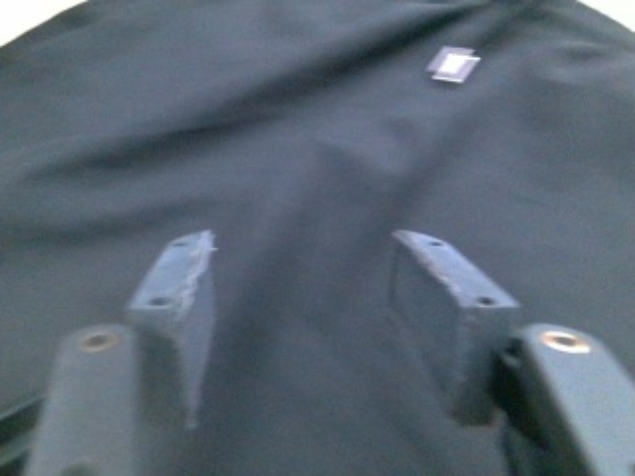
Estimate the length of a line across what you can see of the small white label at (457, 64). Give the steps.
Real span ≈ 2.7 cm
Edge pixels: (431, 63), (475, 66)
Span in pixels = √((475 - 431)² + (66 - 63)²) = 44 px
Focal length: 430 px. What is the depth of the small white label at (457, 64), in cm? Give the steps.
Depth = focal length × real span / span in pixels = 430 × 2.7 / 44 = 26.4 cm
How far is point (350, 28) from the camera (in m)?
0.279
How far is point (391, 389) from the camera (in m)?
0.169
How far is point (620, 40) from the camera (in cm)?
28.7
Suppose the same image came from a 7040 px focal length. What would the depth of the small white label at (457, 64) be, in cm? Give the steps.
Depth = focal length × real span / span in pixels = 7040 × 2.7 / 44 = 432.0 cm
